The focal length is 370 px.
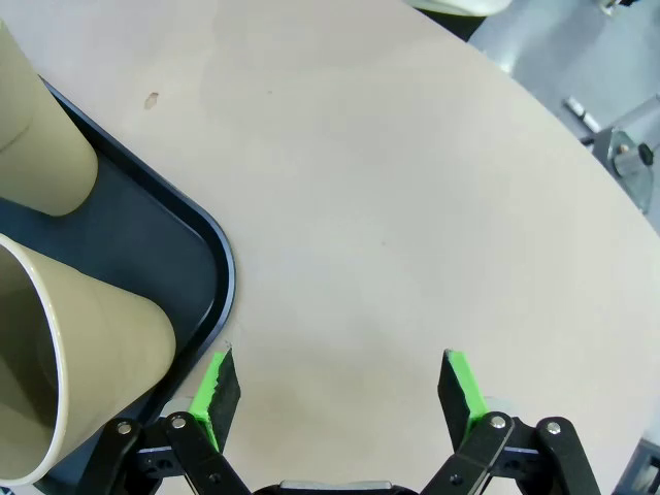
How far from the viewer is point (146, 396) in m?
0.221

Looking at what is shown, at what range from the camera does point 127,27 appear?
26.6cm

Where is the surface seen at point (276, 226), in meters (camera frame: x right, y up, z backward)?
(-0.039, 0.022, -0.257)

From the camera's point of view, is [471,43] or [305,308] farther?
[471,43]

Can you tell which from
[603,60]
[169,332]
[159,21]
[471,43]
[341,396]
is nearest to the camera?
[169,332]

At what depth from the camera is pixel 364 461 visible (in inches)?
9.43

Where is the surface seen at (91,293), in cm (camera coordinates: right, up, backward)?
(-9.4, -1.4, -12.3)

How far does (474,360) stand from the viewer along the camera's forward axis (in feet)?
0.859

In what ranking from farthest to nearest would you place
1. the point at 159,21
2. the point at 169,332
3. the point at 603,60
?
the point at 603,60, the point at 159,21, the point at 169,332

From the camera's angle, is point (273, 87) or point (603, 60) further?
point (603, 60)

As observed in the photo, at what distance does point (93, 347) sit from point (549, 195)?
34.7 cm

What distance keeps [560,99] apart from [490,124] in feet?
5.213

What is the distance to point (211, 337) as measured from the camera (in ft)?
0.754

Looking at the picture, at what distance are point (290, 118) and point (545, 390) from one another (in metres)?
0.304

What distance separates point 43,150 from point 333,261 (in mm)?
203

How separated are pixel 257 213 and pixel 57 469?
0.858ft

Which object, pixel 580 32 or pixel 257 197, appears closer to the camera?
pixel 257 197

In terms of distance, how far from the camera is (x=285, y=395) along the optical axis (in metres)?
0.240

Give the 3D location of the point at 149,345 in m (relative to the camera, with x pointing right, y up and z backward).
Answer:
(-0.095, -0.045, -0.174)

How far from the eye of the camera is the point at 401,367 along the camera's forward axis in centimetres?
25.4

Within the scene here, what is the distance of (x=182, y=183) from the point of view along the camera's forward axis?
0.828 ft

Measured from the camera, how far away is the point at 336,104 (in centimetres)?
27.9

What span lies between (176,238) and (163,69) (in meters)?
0.152
